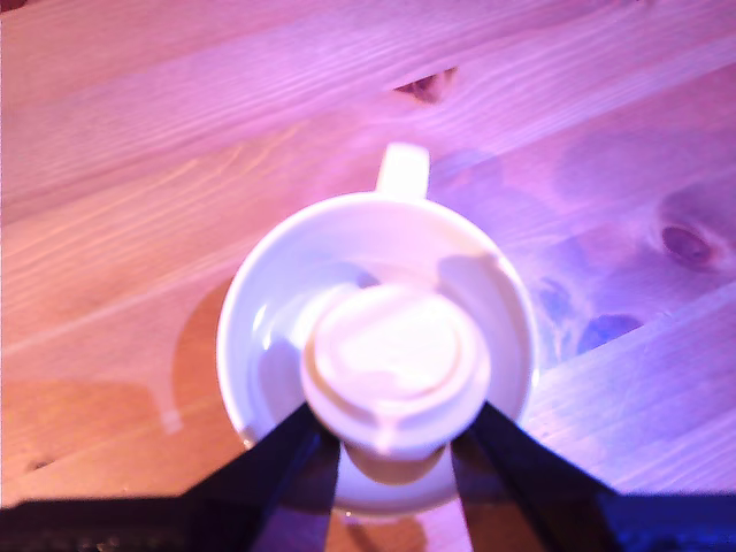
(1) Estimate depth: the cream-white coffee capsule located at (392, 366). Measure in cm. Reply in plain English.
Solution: Its depth is about 9.1 centimetres.
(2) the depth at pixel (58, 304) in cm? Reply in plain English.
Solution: Close to 20.3 centimetres.
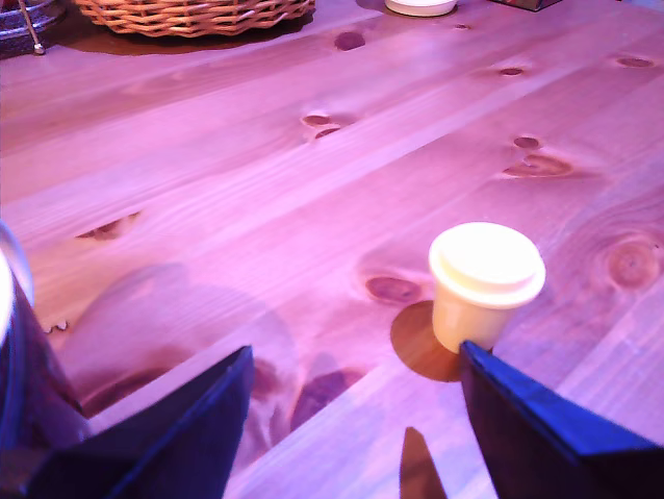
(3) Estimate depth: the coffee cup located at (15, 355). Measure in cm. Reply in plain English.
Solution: Its depth is about 8.6 centimetres.
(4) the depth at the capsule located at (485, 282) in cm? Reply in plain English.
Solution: Close to 14.6 centimetres.
